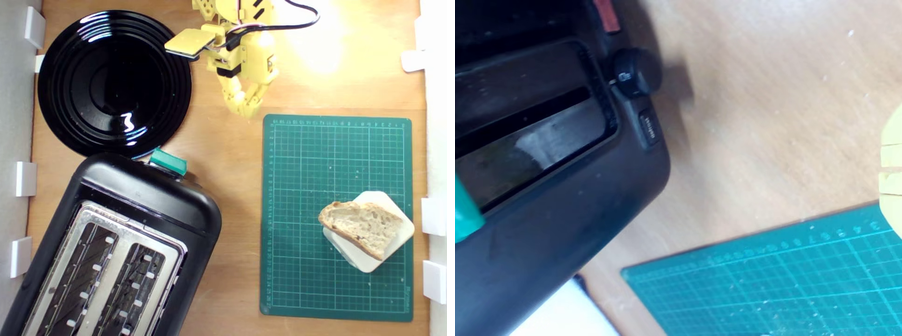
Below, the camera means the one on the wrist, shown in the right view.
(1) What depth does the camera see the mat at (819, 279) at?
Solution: Approximately 13.7 in.
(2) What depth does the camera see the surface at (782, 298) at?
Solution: Approximately 15.2 in.
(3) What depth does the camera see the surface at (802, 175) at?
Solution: Approximately 12.0 in.
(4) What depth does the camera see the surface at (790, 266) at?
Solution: Approximately 14.1 in.
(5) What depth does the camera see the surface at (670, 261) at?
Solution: Approximately 18.1 in.
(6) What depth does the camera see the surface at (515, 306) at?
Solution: Approximately 8.1 in.
